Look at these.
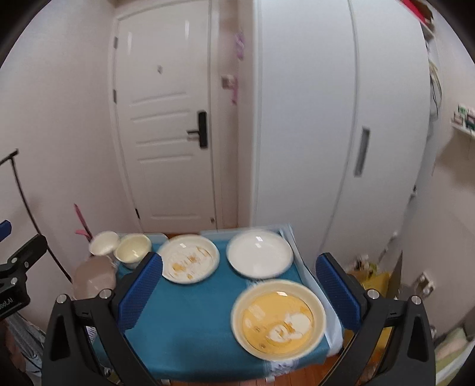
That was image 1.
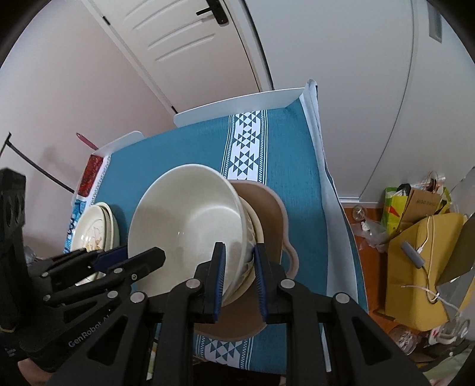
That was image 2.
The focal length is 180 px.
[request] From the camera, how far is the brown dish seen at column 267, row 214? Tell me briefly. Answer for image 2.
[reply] Somewhere near 15.7 centimeters.
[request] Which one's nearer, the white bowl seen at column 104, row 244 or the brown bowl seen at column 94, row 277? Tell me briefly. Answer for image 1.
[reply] The brown bowl is nearer the lens.
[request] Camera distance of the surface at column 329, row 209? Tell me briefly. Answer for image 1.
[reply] Roughly 68.0 centimeters from the viewpoint.
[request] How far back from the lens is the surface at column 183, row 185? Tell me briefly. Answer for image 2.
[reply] Approximately 15.1 centimeters.
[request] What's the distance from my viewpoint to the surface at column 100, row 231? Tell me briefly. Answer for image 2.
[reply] That's 27.2 centimeters.
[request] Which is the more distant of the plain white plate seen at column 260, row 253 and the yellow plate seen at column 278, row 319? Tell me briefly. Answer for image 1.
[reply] The plain white plate sits farther back.
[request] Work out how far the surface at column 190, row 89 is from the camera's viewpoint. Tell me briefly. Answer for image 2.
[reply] I'd estimate 111.7 centimeters.
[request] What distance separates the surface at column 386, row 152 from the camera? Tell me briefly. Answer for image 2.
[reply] That's 43.6 centimeters.
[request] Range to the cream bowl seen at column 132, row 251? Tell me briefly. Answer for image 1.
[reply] Depth: 48.1 centimeters.
